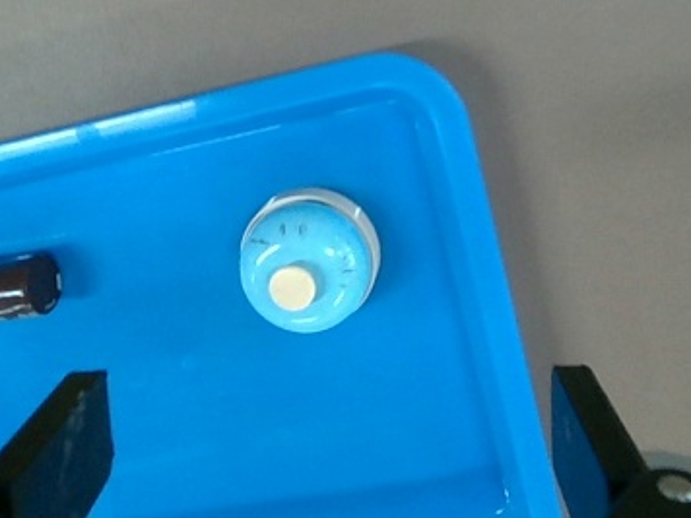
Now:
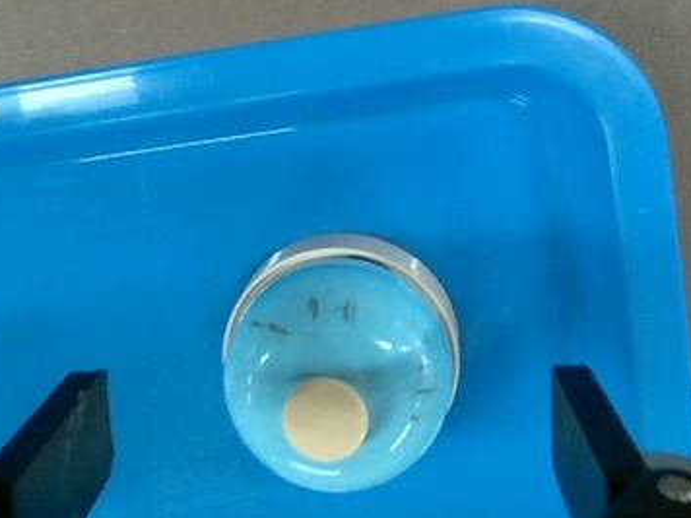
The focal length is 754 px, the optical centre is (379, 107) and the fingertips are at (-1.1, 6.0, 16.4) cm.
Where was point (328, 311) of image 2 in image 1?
[290, 231]
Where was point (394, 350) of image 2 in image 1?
[329, 249]
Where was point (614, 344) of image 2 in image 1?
[456, 246]
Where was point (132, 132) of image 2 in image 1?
[179, 137]
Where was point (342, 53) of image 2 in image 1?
[285, 89]
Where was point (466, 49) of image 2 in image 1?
[358, 79]
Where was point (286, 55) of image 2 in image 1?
[255, 92]
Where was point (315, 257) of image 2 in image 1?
[287, 201]
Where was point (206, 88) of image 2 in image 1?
[214, 112]
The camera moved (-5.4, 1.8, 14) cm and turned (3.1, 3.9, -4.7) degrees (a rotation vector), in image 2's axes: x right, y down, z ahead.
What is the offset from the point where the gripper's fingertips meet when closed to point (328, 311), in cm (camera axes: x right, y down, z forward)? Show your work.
Match in image 1: (290, 231)
Lens distortion: small
With the camera's turn undone = (290, 231) rotated by (-3.1, -3.9, 4.7) degrees = (224, 265)
Disparity in x = 224 - 328 = -104 px
Pixels from centre = 224 - 379 = -155 px
Depth = (focal length * move right - pixels from centre * move ahead) / disparity = (754 * (-5.4) - (-155) * 14) / (-104) = (-4071.6 - (-2170)) / (-104) = -1901.6 / (-104) = 18.3 cm
Right of the camera = (x - centre x) * depth / focal length = (328 - 379) * 18.3 / 754 = -1.2 cm
Down from the camera = (y - centre y) * depth / focal length = (311 - 107) * 18.3 / 754 = 5.0 cm
Offset = (right, down, depth) - fingertips = (-1.2, 5.0, 18.3) - (-1.1, 6.0, 16.4) = (-0.1, -1.0, 1.9) cm
Between the fingers? no
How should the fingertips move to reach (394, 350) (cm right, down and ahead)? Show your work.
Match in image 1: (329, 249)
Lens distortion: small
With the camera's turn undone = (329, 249) rotated by (-3.1, -3.9, 4.7) degrees = (263, 286)
Disparity in x = 263 - 394 = -131 px
Pixels from centre = 263 - 379 = -116 px
Depth = (focal length * move right - pixels from centre * move ahead) / disparity = (754 * (-5.4) - (-116) * 14) / (-131) = (-4071.6 - (-1624)) / (-131) = -2447.6 / (-131) = 18.7 cm
Right of the camera = (x - centre x) * depth / focal length = (394 - 379) * 18.7 / 754 = 0.4 cm
Down from the camera = (y - centre y) * depth / focal length = (350 - 107) * 18.7 / 754 = 6.0 cm
Offset = (right, down, depth) - fingertips = (0.4, 6.0, 18.7) - (-1.1, 6.0, 16.4) = (1.5, 0.0, 2.3) cm
Between the fingers? no
